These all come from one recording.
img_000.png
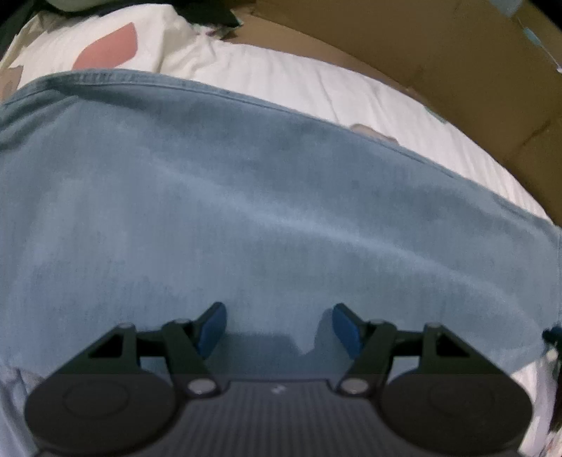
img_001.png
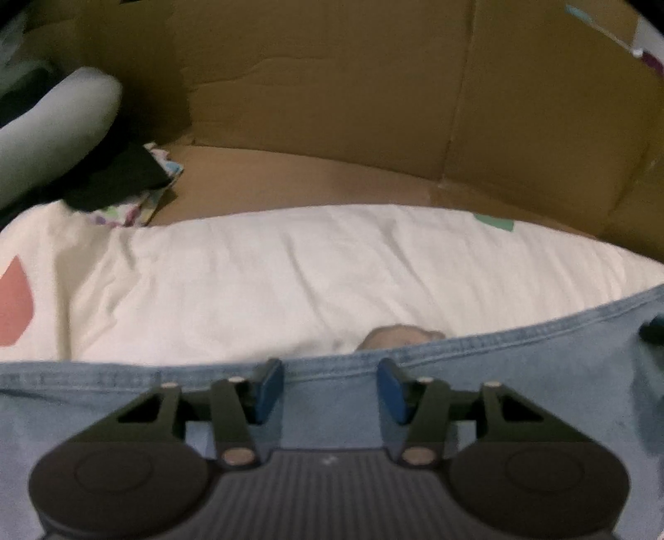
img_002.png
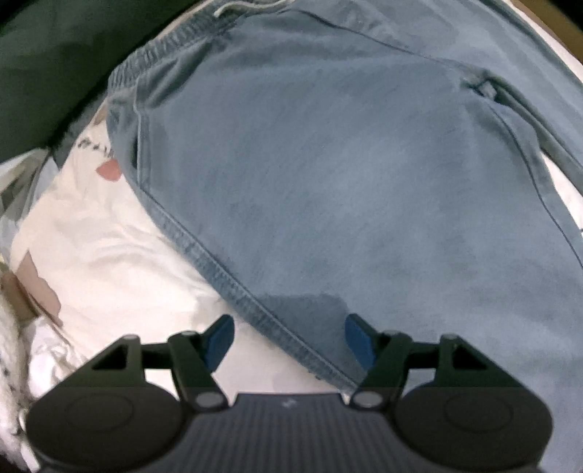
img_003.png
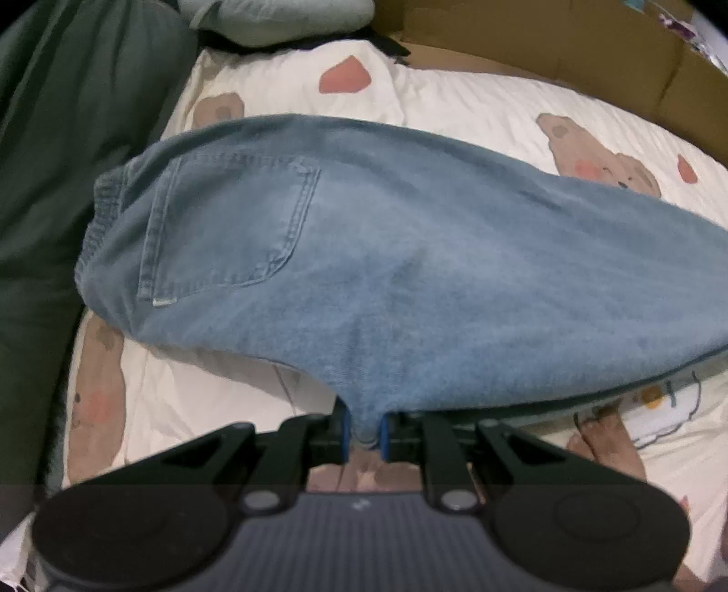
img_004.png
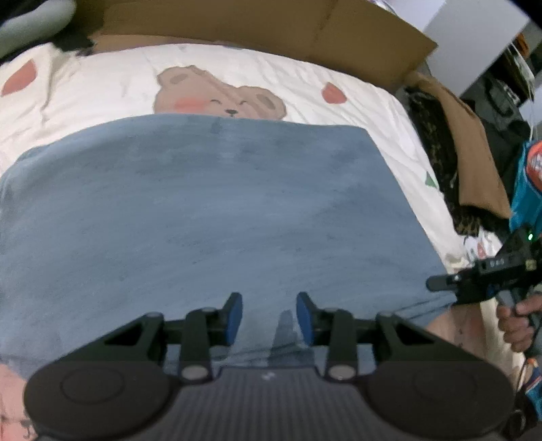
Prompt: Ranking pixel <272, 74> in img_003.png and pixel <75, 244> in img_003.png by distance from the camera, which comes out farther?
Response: Pixel <272, 74> in img_003.png is more distant.

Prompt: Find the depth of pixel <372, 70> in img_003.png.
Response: Somewhere near 0.336 m.

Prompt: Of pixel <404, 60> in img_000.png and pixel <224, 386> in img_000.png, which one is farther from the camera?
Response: Pixel <404, 60> in img_000.png.

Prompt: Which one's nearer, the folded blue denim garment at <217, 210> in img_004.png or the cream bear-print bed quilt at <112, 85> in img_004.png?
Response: It's the folded blue denim garment.

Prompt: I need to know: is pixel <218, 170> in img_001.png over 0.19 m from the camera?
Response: yes

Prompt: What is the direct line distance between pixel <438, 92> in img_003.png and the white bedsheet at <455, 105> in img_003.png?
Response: Close to 0.035 m.

